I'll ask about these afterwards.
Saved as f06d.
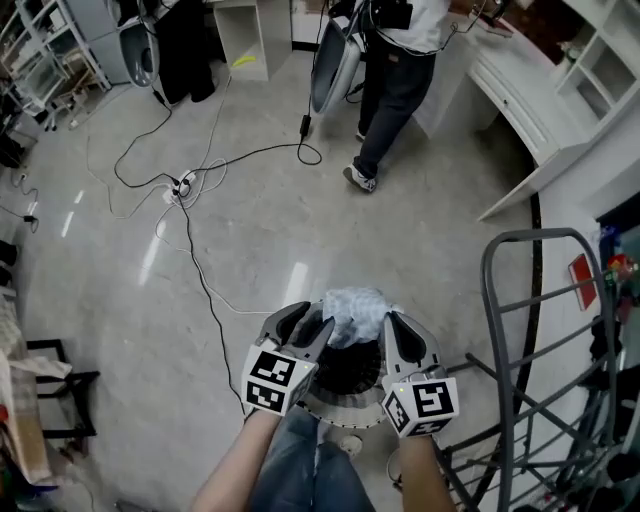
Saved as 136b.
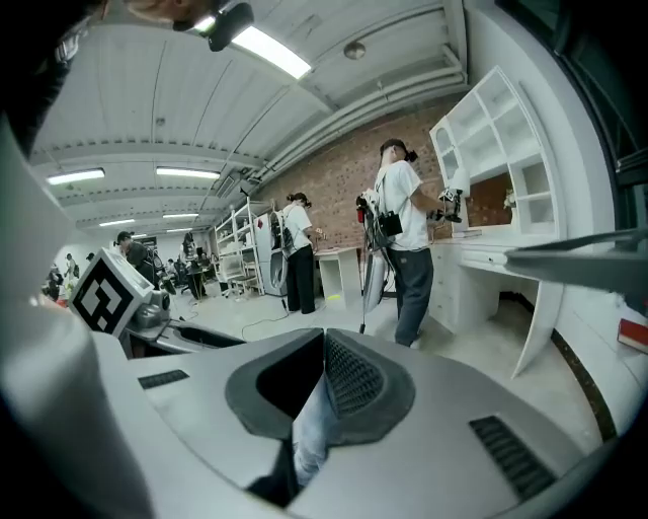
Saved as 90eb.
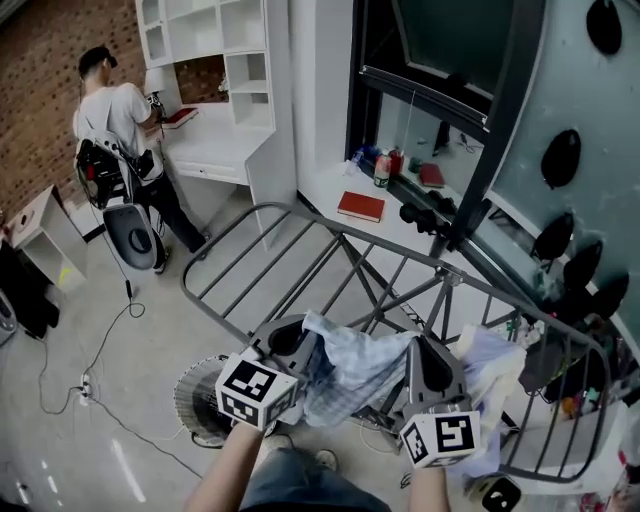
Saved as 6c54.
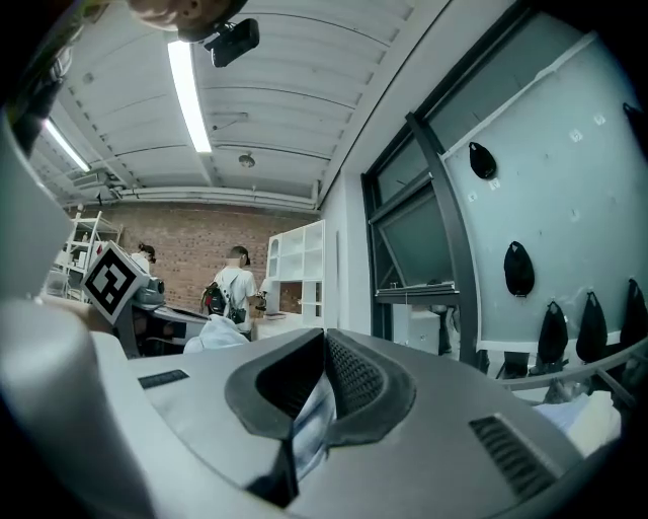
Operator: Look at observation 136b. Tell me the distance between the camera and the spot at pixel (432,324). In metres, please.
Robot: around 1.16 m
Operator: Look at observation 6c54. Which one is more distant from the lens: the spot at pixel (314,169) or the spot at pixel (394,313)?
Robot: the spot at pixel (314,169)
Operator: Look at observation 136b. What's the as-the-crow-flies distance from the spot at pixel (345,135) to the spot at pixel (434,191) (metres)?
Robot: around 1.57 m
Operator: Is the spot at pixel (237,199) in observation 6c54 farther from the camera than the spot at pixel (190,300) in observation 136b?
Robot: no
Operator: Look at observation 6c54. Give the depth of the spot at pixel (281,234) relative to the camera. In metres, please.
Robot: around 2.05 m
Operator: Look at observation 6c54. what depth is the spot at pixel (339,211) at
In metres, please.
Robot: around 1.85 m
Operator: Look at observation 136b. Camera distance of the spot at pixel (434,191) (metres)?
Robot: around 1.51 m
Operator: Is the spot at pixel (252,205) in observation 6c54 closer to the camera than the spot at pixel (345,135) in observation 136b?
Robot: no
